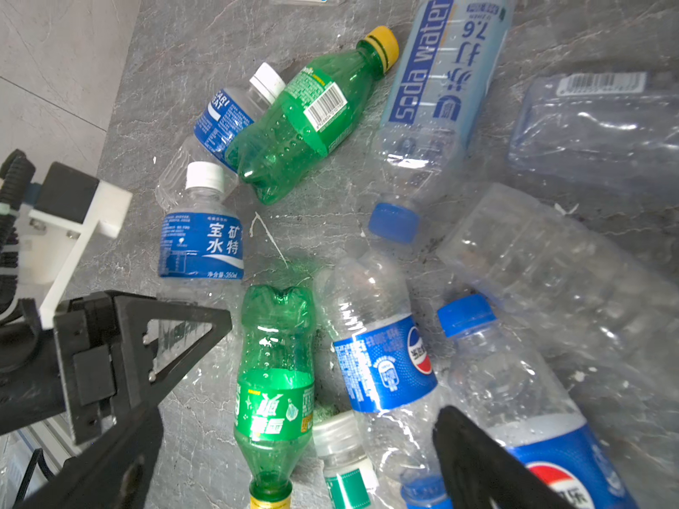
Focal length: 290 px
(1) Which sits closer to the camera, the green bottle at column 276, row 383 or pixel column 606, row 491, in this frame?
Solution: pixel column 606, row 491
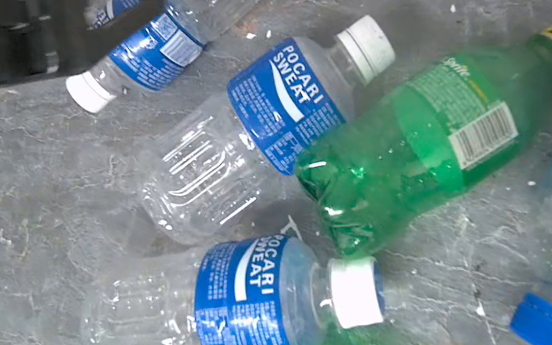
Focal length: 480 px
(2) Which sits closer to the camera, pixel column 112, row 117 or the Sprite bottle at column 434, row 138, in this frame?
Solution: Sprite bottle at column 434, row 138
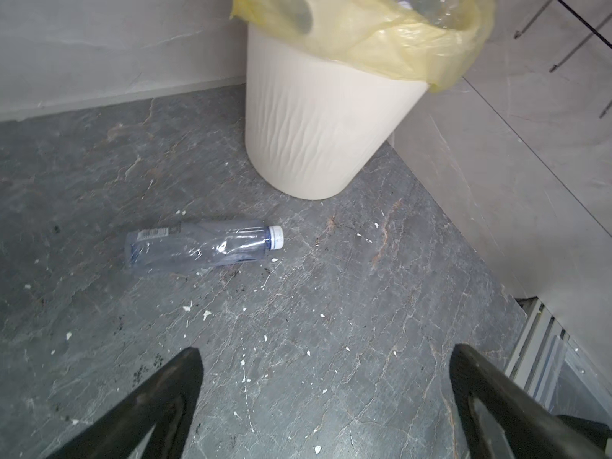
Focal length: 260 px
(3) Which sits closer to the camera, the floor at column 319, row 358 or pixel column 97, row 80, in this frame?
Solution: floor at column 319, row 358
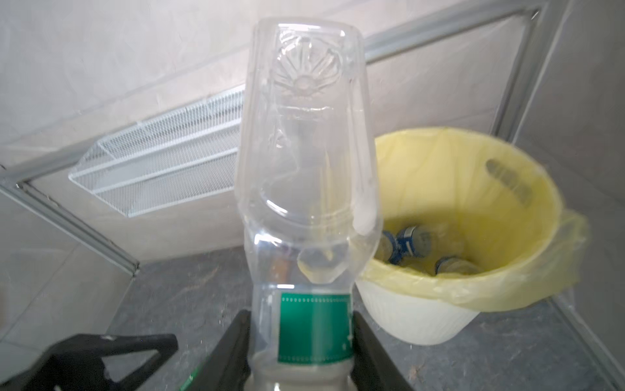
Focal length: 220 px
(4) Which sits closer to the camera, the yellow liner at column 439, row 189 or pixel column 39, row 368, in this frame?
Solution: pixel column 39, row 368
